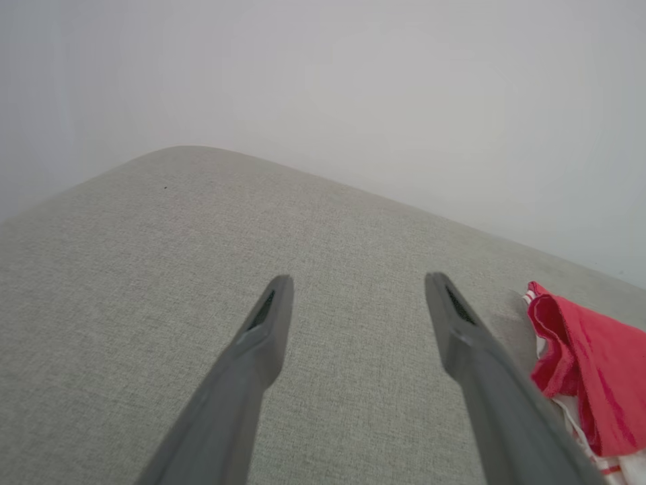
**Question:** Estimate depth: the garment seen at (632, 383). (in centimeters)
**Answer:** The camera is 20.6 centimeters from the garment seen at (632, 383).

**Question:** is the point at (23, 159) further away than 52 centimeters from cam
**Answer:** Yes.

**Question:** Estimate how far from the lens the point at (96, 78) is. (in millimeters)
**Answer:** The point at (96, 78) sits about 657 millimeters away.

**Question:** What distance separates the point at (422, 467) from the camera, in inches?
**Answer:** Roughly 7.6 inches from the viewpoint.

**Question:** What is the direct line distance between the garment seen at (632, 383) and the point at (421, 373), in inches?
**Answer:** Around 5.8 inches, point to point.

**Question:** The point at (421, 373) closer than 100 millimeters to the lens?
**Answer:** No.

